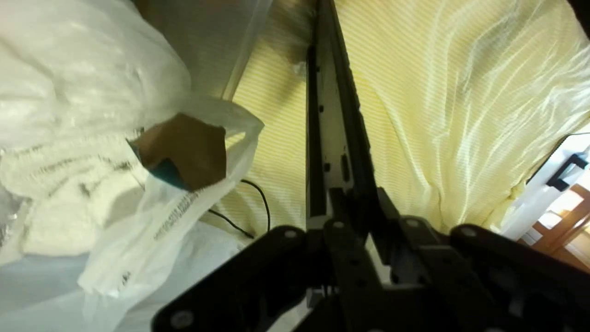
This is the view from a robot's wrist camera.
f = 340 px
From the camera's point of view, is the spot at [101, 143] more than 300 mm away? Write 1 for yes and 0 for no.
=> 0
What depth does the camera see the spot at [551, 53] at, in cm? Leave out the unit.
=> 74.3
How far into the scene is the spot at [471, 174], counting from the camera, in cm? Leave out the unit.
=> 91.7
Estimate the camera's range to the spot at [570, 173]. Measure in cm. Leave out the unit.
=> 111.2
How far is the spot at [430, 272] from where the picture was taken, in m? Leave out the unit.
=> 0.093
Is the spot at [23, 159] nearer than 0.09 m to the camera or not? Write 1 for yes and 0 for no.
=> 0
